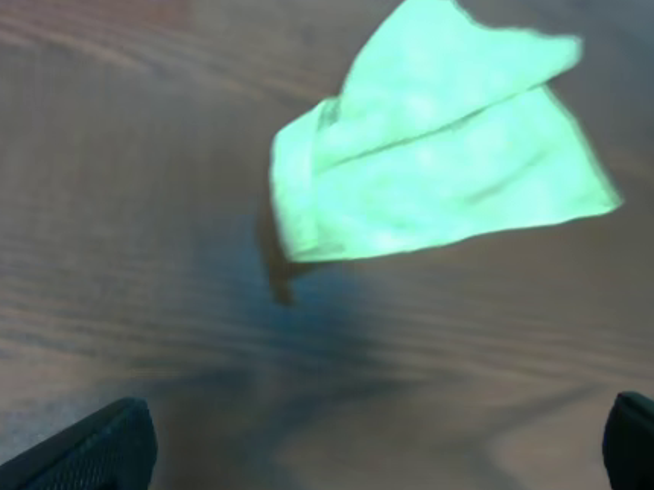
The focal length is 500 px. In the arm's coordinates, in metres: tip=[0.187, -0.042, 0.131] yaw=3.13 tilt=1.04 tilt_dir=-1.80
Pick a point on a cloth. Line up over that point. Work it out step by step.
Cloth: at (429, 160)
Spot straight below the gripper: (248, 488)
Gap right in the image ≈ 0.095 m
Gap up in the image ≈ 0.209 m
Image right, in the arm's axes = (cos(yaw), sin(yaw)) = (cos(3.13), sin(3.13)) = (-1.000, 0.012)
Image up, in the arm's axes = (-sin(yaw), cos(yaw)) = (-0.012, -1.000)
Move = gap right × image right + gap up × image up = 0.095 × (-1.000, 0.012) + 0.209 × (-0.012, -1.000) = (-0.098, -0.208) m
Target = tip + move = (0.187, -0.042) + (-0.098, -0.208) = (0.089, -0.250) m
Length of the move = √((-0.098)² + (-0.208)²) = 0.230 m
Lined up before the move (within 0.02 m)? 0.230 ≥ 0.02, so no
